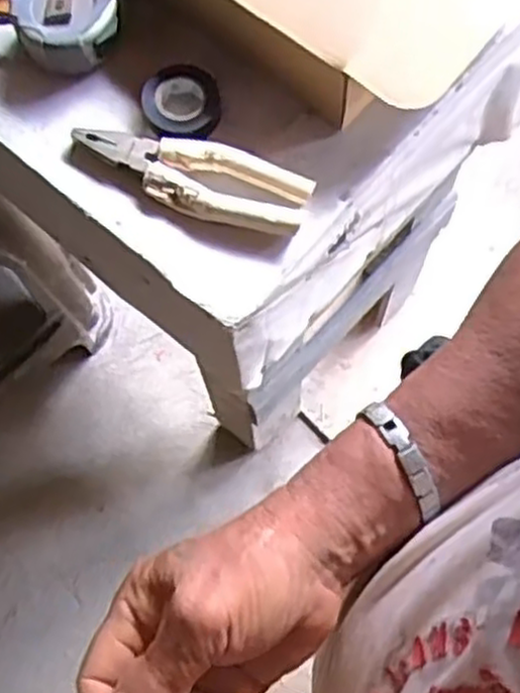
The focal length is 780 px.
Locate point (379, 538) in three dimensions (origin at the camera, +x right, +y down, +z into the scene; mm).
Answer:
(49, 79, 318)

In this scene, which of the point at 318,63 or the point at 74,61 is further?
the point at 74,61

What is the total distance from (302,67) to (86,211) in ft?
0.691

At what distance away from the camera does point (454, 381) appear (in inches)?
12.59

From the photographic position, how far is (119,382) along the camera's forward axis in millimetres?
1335

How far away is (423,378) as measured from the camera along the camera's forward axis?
0.326 m

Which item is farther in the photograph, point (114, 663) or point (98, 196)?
point (98, 196)

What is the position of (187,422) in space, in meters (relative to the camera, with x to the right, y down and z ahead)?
(-0.122, 0.128, 1.312)

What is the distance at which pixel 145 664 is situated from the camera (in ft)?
0.940

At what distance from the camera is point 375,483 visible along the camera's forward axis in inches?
12.36

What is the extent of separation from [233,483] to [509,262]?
1003 millimetres

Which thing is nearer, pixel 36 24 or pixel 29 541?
pixel 36 24

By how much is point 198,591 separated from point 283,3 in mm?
505

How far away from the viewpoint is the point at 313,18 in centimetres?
65.5

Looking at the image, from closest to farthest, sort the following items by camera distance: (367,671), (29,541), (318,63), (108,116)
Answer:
(367,671) < (318,63) < (108,116) < (29,541)

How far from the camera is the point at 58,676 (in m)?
1.211

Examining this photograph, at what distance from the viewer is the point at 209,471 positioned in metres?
1.289

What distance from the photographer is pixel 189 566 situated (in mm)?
294

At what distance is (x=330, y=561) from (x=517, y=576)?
86 mm

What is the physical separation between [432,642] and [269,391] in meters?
0.692

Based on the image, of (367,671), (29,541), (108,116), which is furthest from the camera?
(29,541)

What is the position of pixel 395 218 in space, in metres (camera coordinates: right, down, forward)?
(0.143, -0.135, 0.844)
